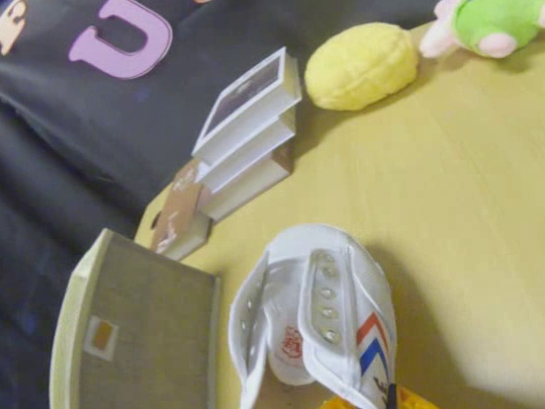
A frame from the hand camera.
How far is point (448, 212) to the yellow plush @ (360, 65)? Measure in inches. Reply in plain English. The distance from point (448, 212) to the yellow plush @ (360, 65) is 9.9 inches.
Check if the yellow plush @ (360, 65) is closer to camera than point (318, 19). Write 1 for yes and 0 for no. 1
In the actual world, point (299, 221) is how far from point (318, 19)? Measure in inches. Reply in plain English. Measured in 3D, the distance from point (299, 221) to point (318, 19) is 24.1 inches.
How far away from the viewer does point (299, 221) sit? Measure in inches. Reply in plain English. The estimated depth of point (299, 221) from the camera is 15.3 inches.
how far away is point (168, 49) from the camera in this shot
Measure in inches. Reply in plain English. The distance between the lens and point (168, 49) is 31.2 inches.
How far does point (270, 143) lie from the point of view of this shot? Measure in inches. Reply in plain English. The picture puts point (270, 143) at a depth of 18.1 inches.
